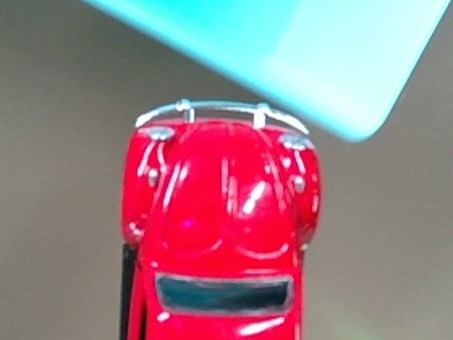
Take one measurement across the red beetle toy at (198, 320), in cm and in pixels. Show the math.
Physical size ≈ 3.8 cm
Opposite edges: (123, 316), (299, 327)
Size in the image = √((299 − 123)² + (327 − 316)²) = 176 px
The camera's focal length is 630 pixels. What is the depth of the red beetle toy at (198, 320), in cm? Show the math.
Depth = focal length × physical size / size in the image = 630 × 3.8 / 176 = 13.6 cm
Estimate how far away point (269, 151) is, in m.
0.140
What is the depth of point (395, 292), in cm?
55.7
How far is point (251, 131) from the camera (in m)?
0.141
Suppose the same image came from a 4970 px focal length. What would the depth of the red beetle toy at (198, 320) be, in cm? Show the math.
Depth = focal length × physical size / size in the image = 4970 × 3.8 / 176 = 107.3 cm
